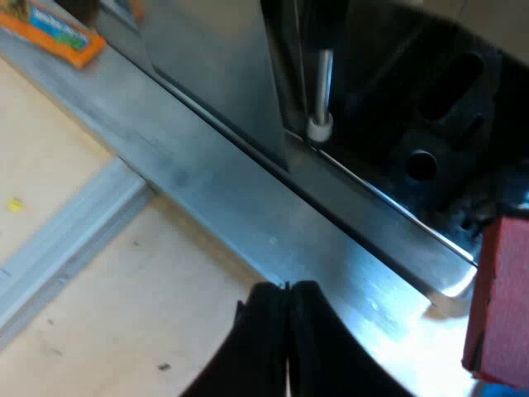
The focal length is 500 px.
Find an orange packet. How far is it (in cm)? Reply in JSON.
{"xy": [62, 38], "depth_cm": 33.0}
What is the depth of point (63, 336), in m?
0.332
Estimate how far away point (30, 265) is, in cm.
31.9
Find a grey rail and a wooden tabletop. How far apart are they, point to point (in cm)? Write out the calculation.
Grey rail: at (65, 239), depth ≈ 32.3 cm
Wooden tabletop: at (123, 331), depth ≈ 33.1 cm
Gap in the image plane ≈ 7.0 cm
Depth gap = 33.1 - 32.3 = 0.8 cm
Total distance = sqrt(gap in the image plane^2 + depth gap^2) = sqrt(7.0^2 + 0.8^2) = 7.0 cm
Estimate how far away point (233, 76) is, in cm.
25.7
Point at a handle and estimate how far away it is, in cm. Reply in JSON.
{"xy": [499, 306], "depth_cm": 15.5}
